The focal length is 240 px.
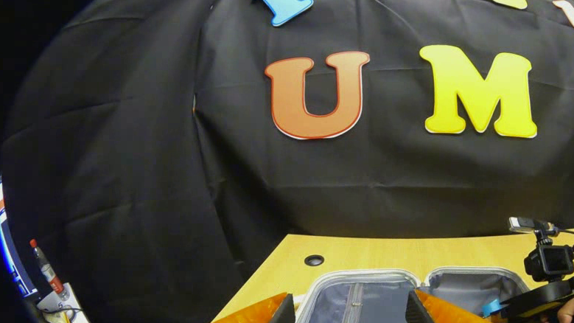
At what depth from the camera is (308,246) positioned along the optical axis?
24.04 inches

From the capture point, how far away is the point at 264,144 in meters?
0.702

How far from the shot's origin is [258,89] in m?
0.698

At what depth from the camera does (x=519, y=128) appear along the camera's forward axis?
0.381 metres

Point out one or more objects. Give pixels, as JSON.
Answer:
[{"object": "red-capped marker", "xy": [53, 282]}]

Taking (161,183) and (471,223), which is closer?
(471,223)

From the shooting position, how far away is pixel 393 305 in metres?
0.278

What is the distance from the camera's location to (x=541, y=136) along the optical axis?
0.347 metres

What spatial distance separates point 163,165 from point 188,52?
0.414 m

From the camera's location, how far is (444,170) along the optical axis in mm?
497

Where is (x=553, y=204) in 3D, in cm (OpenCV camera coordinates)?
(76.8, 10.5, 33.2)

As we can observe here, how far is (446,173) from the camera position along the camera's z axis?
1.623ft

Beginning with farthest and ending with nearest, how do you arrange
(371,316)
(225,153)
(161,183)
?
(225,153), (161,183), (371,316)

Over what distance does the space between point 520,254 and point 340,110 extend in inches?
26.41

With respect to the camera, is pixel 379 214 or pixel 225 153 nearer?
pixel 379 214

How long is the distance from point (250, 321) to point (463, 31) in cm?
78.1

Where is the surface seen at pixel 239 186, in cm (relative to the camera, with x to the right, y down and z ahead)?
(-15.8, 8.7, 74.6)

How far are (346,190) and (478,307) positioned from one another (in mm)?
466
